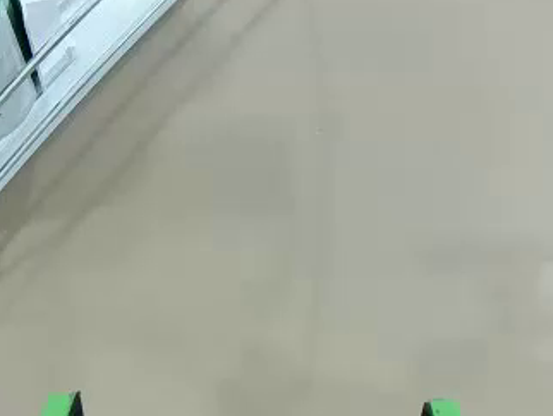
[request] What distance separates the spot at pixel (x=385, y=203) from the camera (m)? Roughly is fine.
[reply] 0.29m
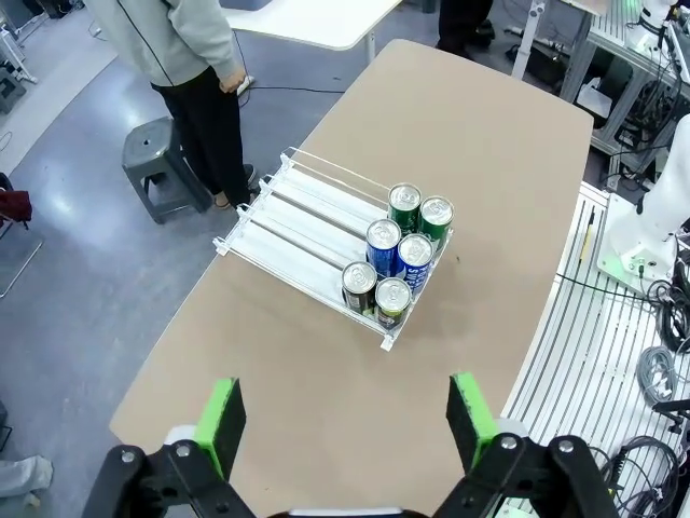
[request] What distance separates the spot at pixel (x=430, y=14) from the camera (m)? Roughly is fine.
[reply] 2.47m
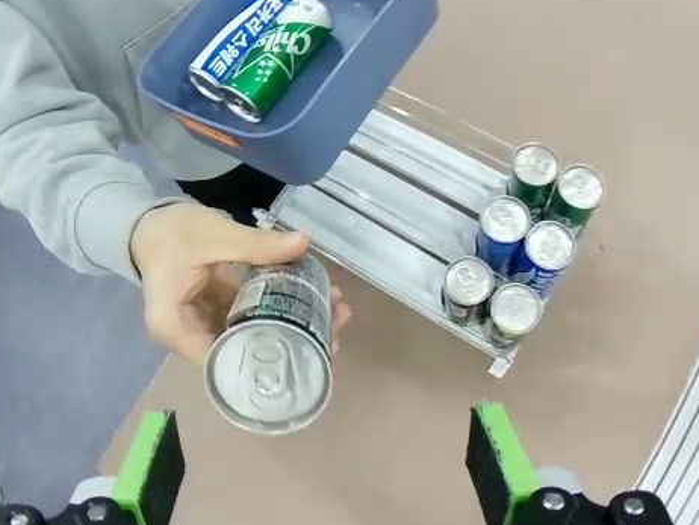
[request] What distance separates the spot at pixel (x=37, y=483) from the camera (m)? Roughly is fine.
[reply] 1.57m
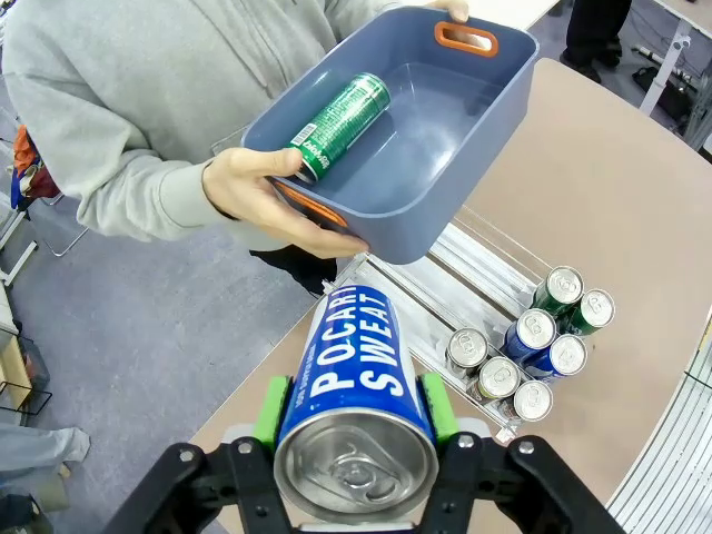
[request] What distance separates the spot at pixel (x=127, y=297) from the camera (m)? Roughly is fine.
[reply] 1.76m
